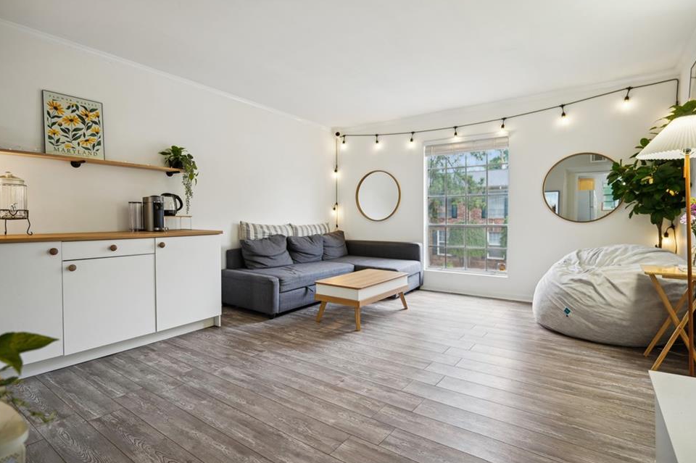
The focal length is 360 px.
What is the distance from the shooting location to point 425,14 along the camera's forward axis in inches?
108

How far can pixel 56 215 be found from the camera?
3082 millimetres

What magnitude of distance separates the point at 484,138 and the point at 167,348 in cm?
456

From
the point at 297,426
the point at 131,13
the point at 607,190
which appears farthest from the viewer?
the point at 607,190

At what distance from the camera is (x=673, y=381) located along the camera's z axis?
1590 millimetres

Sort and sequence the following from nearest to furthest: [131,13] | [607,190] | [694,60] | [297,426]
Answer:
[297,426], [131,13], [694,60], [607,190]

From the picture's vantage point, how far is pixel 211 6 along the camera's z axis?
8.59 ft

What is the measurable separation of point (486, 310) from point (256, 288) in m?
2.69

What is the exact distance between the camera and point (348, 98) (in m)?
4.73

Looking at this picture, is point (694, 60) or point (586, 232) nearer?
point (694, 60)

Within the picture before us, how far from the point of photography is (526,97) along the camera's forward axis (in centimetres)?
472

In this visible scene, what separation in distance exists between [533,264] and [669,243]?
1346mm

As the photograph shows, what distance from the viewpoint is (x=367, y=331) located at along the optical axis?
3.54 meters

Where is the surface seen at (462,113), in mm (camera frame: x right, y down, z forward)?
(1626, -1688, 5210)

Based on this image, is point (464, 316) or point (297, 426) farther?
point (464, 316)

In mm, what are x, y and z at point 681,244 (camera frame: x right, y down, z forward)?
(3353, 130, 3715)

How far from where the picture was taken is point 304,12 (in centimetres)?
272

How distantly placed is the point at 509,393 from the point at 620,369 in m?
1.01

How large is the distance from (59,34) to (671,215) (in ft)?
18.8

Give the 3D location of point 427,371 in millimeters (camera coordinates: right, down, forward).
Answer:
(566, 1001, 2628)

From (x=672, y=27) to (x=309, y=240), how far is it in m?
4.35

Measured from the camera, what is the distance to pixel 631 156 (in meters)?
4.09

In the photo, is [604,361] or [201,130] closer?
[604,361]
